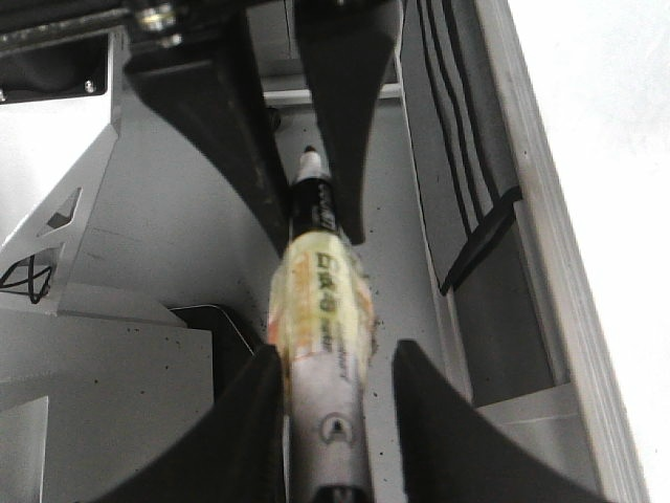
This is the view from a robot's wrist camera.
Of pixel [193, 439] and pixel [251, 106], the one nearer the lens is pixel [193, 439].
Of pixel [79, 161] and pixel [387, 428], the one nearer the lens is pixel [79, 161].
Of pixel [469, 396] and pixel [555, 113], the one nearer the lens is pixel [555, 113].
The z-distance from the camera to pixel [458, 417] is 8.1 cm.
distance from pixel [79, 161] to pixel [193, 439] is roughly 29.9 cm
In the real scene, pixel [555, 113] and pixel [458, 417] are separated by 24.9 cm, point to point.
As the crow flies, pixel [251, 106] to pixel [469, 396] is 57.3 cm.
